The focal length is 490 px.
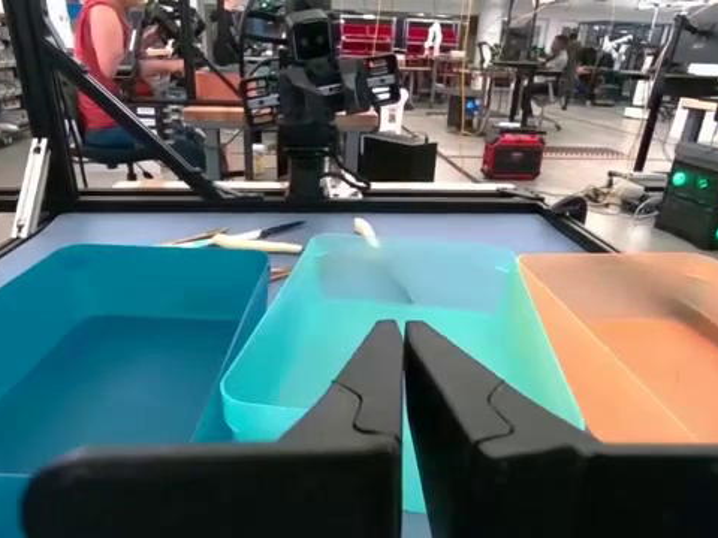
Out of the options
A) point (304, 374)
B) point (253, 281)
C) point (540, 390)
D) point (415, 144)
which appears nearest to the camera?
point (540, 390)

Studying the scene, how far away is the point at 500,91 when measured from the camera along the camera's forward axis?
480.9cm

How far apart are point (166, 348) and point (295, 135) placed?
1.283 ft

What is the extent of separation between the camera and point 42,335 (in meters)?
0.400

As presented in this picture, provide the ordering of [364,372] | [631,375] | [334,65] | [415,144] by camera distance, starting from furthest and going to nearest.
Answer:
[415,144] > [334,65] > [631,375] > [364,372]

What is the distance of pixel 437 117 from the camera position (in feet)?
16.374

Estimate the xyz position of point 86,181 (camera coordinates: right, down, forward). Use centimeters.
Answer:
(-46.0, -14.7, 80.5)

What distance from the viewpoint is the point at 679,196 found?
3263 mm

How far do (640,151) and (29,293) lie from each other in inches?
178.68

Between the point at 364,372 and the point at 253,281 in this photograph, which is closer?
the point at 364,372

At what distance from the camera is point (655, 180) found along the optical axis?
379.5 cm

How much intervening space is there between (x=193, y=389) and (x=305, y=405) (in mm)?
89

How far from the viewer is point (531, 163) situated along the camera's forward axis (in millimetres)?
4281

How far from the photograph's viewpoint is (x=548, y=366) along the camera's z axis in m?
0.295

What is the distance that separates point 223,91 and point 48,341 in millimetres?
2215

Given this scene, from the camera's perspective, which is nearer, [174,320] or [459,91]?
[174,320]

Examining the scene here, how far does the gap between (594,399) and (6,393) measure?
0.419m

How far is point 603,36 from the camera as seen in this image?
4.481 metres

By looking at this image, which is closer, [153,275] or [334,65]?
[153,275]

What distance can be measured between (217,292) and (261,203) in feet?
1.152

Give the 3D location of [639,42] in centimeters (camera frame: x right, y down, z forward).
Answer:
(254.3, -205.5, 440.3)

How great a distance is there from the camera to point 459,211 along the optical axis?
813 millimetres

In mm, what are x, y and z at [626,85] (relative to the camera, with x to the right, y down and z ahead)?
(2556, -1754, 4651)
